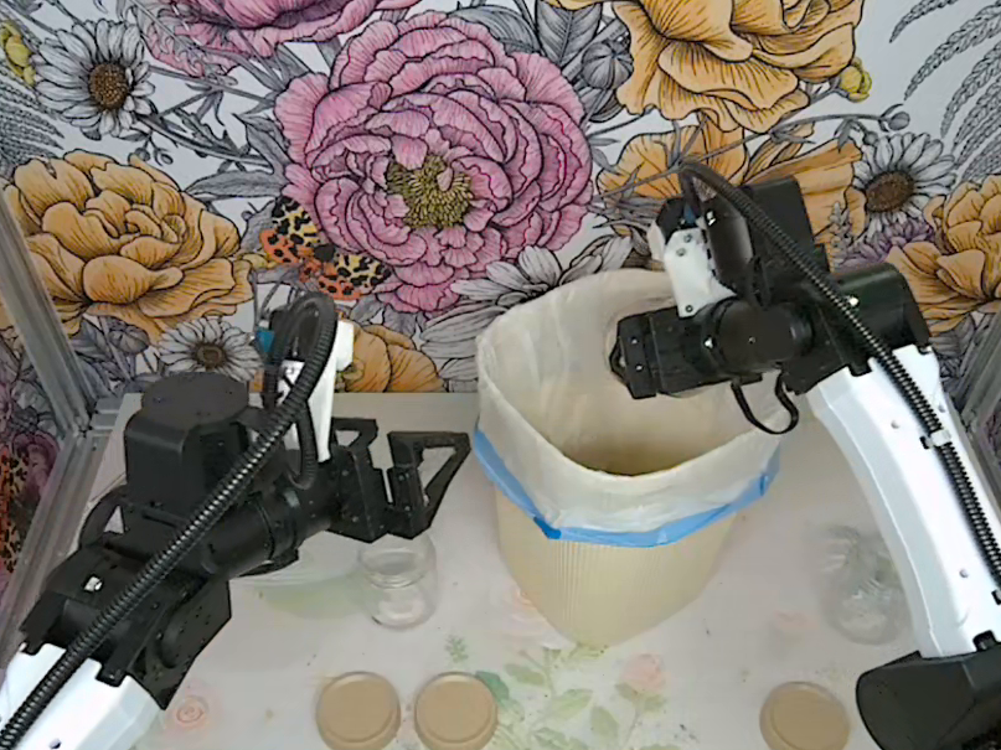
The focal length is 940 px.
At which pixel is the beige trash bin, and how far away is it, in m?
(584, 590), 0.849 m
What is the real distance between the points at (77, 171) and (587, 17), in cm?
56.3
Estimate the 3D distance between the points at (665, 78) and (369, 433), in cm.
51.4
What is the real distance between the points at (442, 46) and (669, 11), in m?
0.220
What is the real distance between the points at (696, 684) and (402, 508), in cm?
51.1
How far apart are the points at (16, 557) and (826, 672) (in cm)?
93.9
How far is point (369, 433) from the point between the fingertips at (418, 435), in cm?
4.6
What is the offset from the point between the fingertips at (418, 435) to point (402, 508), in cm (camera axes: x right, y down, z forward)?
-0.4, 5.1, -8.5
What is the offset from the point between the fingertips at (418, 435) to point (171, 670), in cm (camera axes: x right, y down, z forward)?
-11.7, 13.5, -18.6
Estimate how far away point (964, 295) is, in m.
1.155
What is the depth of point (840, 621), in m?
1.031
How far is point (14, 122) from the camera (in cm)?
97.3
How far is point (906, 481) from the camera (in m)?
0.548
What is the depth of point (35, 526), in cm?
117.5
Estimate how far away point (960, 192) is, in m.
1.048
